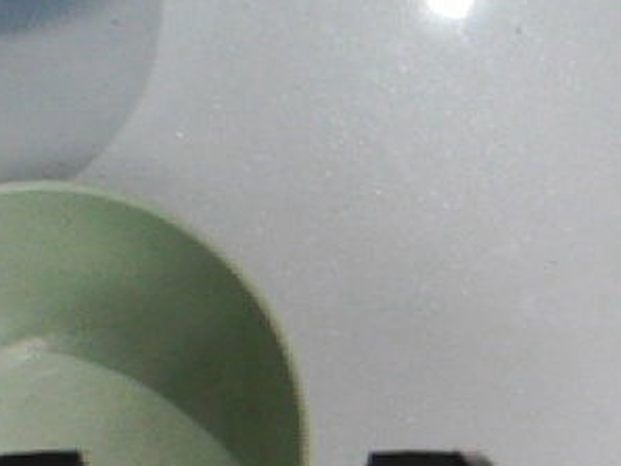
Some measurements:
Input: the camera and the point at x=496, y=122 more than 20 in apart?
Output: No
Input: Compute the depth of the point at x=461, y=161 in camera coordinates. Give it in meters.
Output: Close to 0.331 m.
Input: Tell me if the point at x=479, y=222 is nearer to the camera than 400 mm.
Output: Yes
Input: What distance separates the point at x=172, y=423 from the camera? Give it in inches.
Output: Its depth is about 11.3 in.
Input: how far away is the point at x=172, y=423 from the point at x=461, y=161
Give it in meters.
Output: My estimate is 0.122 m.
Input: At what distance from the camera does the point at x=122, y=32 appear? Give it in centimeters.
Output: 33.6 cm.
